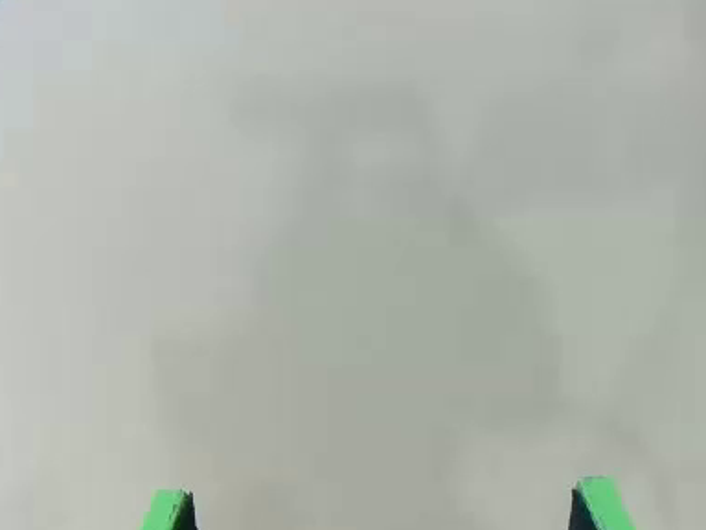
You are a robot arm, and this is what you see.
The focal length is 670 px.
How much is the distance from the surface at column 519, row 464 to the surface at column 263, row 475? Round it. -> The distance is about 10 cm.
I need to know: is the surface at column 653, row 486 nearer the camera than the surface at column 370, row 159 is? -> yes
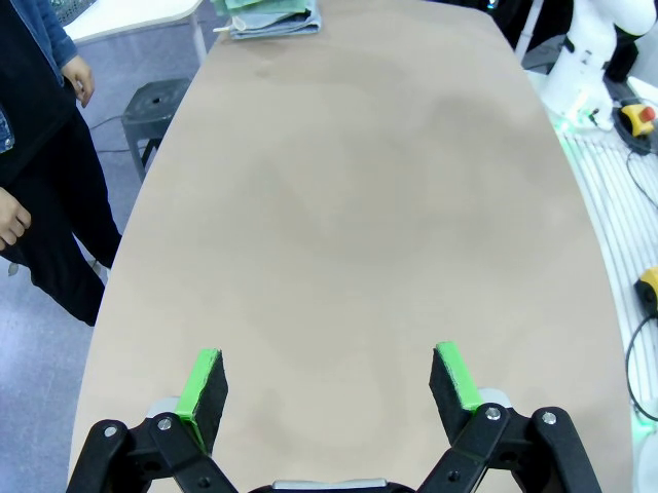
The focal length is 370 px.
How much is the distance from the surface at column 17, row 305 to the surface at column 74, row 279? Round it. -> The distance is about 87 cm.
I need to know: is the surface at column 112, row 344 nearer the camera than the surface at column 573, row 186 is? -> yes
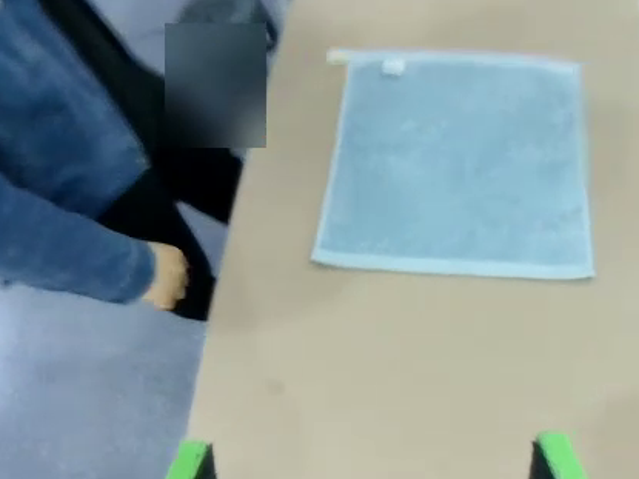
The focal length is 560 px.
How much is the distance from the surface at column 628, row 362 to the surface at column 259, row 331? Round it. -> The distance is about 44 cm.
I need to know: is the surface at column 348, row 388 nearer the camera than the surface at column 411, row 159 is? -> yes
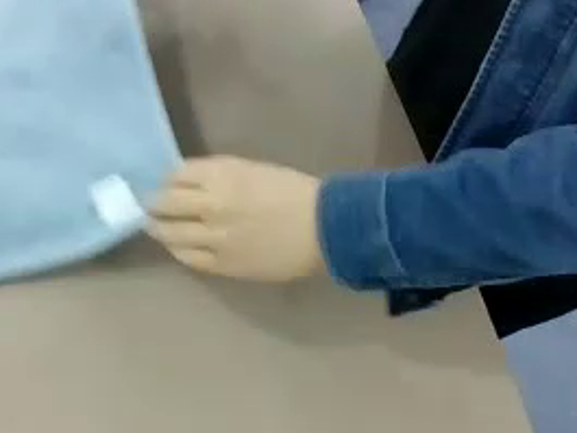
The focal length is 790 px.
How much is the distance from the surface at column 101, row 196 to the surface at column 42, row 362? Round it. -> The distance is about 15 cm.
